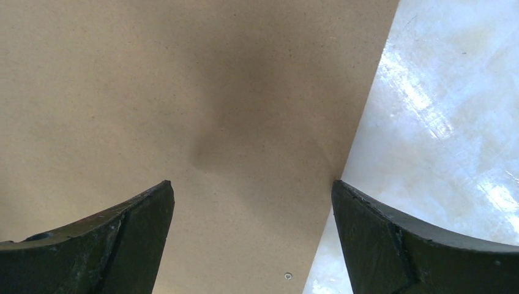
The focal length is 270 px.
lateral correction for the board at pixel (183, 92): left
the board at pixel (183, 92) depth along approach from the jaw tips (cm): 4.4
